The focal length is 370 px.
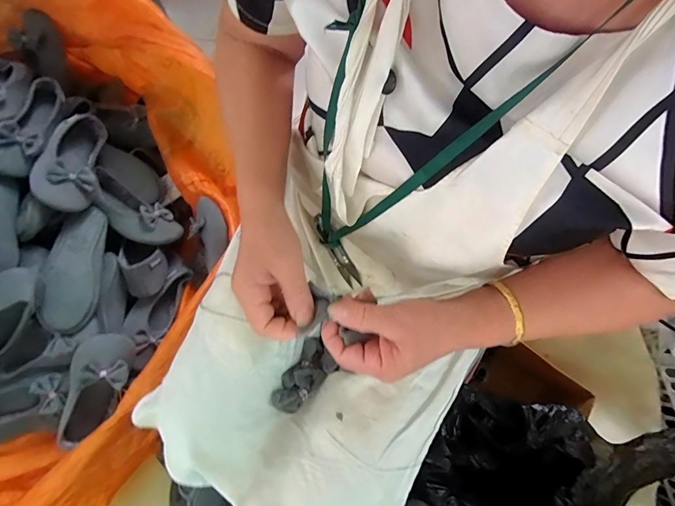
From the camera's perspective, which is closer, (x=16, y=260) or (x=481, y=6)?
(x=481, y=6)

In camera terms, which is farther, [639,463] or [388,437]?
[639,463]

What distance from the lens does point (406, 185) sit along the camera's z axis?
0.276 metres

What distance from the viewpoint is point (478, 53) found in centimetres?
18.7

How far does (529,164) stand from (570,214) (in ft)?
0.167

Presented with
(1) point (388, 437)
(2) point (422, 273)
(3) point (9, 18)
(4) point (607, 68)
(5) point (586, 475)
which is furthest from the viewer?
(3) point (9, 18)

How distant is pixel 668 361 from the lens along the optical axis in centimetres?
67.9

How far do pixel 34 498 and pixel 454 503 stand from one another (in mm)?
720

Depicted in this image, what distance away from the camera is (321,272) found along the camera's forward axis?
1.523 ft

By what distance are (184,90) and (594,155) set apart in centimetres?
86.6

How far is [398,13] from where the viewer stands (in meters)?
0.193

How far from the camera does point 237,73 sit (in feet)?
1.160

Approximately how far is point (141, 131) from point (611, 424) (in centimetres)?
121.1

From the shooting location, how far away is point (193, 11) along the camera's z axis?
3.560ft

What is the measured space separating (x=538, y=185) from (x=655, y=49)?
0.075 meters

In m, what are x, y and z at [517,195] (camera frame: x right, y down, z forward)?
(0.109, -0.035, 0.224)

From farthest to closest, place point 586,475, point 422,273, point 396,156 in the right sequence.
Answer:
point 586,475 → point 422,273 → point 396,156

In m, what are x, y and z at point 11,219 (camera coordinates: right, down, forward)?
(-0.606, -0.061, 0.688)

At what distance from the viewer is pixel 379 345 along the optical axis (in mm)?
313

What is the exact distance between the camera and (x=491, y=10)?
0.174 m

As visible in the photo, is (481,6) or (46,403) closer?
(481,6)

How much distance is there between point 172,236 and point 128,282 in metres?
0.126

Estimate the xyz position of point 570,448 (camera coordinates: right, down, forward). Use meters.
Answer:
(0.364, 0.305, 0.579)
